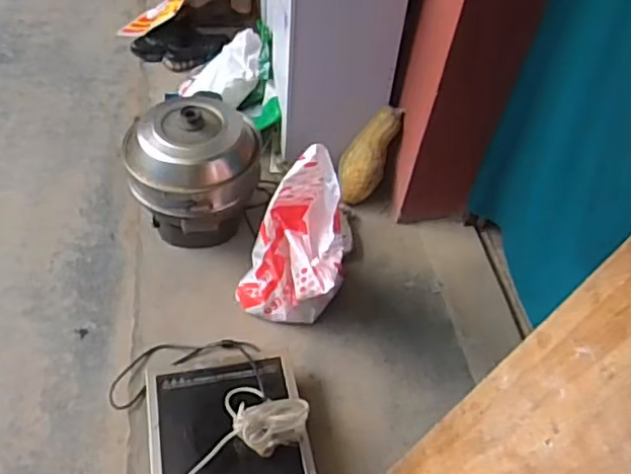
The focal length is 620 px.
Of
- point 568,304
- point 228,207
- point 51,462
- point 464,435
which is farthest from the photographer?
point 228,207

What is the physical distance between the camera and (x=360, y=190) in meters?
2.274

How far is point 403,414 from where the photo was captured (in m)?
1.703

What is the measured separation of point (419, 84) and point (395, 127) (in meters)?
0.199

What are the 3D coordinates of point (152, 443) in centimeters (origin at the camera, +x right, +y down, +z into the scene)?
(-39.1, 49.4, 147.9)

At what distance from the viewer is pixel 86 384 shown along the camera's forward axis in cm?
183.0

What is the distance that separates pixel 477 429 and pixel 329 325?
2.459 feet

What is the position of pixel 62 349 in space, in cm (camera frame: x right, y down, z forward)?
(-78.2, 34.9, 190.9)

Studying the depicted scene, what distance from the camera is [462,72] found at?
178.8 centimetres

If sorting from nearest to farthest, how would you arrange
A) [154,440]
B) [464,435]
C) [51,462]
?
[464,435], [154,440], [51,462]

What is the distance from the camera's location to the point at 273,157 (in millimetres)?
2479

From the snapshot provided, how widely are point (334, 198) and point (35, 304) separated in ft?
3.693

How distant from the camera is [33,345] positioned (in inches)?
74.97

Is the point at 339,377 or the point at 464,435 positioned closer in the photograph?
the point at 464,435

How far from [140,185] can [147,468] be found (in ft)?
2.560

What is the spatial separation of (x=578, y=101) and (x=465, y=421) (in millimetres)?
926

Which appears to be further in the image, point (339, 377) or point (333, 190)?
point (339, 377)

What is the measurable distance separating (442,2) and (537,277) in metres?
0.893

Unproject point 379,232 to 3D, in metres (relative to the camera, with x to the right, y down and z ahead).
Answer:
(0.241, -0.017, 2.336)

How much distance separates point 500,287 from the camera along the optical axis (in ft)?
7.153

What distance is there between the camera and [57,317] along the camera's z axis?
199.0 centimetres

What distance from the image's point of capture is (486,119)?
196.7 centimetres

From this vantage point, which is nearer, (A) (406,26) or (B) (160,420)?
(B) (160,420)
